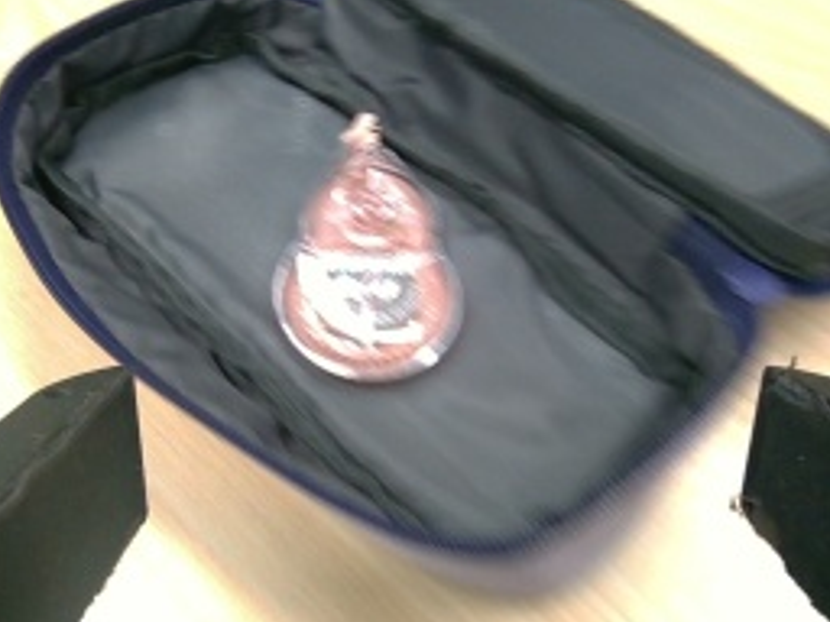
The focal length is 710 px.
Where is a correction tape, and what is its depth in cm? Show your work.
Location: (364, 283)
Opposite edges: (302, 220), (459, 298)
Size in pixels = sqrt((459 - 302)^2 + (298 - 220)^2) = 175 px
True size ≈ 5.7 cm
Distance from the camera = focal length * true size / size in pixels = 710 * 5.7 / 175 = 23.1 cm
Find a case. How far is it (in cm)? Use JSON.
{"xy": [653, 202], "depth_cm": 19.4}
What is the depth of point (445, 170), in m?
0.235
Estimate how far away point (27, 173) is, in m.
0.205
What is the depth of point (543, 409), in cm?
20.2
